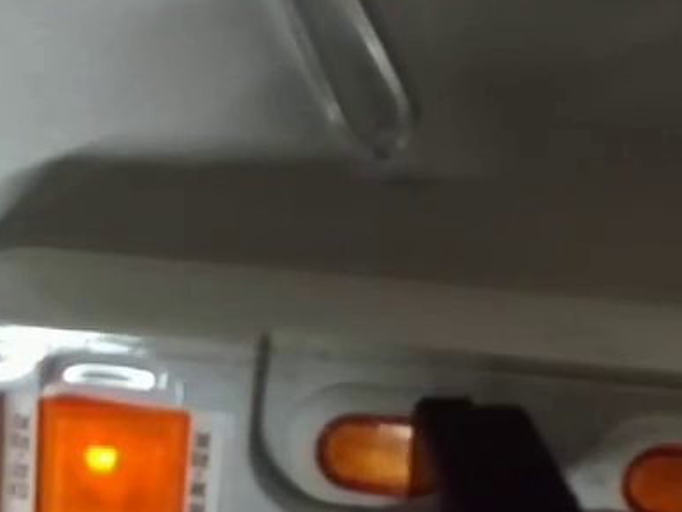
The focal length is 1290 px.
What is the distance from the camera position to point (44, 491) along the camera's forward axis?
0.586 feet

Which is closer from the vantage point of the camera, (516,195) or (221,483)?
(221,483)

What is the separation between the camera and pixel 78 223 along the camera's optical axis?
20.3 centimetres

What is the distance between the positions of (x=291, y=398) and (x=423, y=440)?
0.02 metres

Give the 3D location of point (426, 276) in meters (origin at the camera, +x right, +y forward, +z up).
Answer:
(0.013, 0.207, -0.003)

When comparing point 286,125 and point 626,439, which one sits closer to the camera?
point 626,439

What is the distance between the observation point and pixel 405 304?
19.2 cm

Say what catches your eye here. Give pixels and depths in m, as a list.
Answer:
- oval orange switch (365,456): 0.177 m

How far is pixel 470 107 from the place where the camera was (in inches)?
7.84

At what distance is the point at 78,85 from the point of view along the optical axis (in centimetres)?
19.7

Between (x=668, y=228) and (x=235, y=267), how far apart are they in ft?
0.22

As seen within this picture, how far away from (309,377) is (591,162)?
60 mm

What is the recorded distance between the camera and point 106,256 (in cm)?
19.9

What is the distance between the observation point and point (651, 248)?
20.6cm

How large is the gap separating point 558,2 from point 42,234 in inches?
3.40

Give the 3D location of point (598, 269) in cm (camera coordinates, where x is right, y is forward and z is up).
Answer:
(4.0, 20.7, -0.2)

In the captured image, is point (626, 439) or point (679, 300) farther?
point (679, 300)

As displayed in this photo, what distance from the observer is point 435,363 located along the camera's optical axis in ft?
0.57
